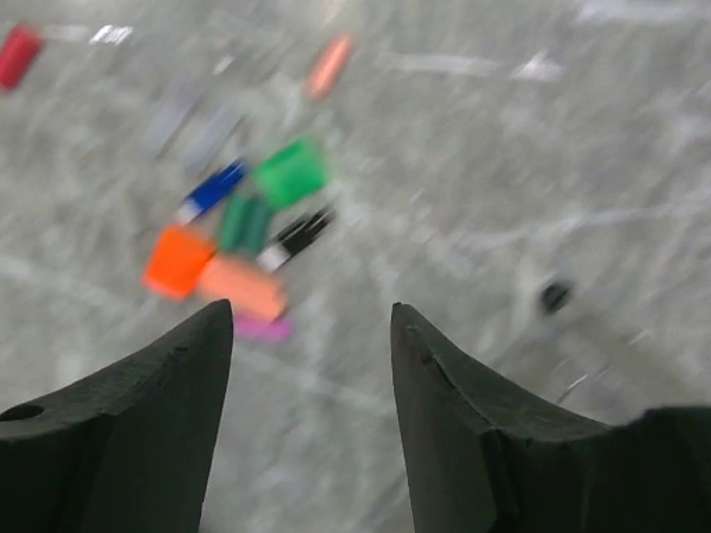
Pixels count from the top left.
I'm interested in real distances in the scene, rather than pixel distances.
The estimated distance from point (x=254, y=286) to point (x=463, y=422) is 22 cm.
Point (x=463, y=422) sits 7 cm from the camera.
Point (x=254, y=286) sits 29 cm from the camera.
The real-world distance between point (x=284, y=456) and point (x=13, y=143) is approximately 23 cm.
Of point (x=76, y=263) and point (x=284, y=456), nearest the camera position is point (x=76, y=263).
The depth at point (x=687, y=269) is 34 cm.
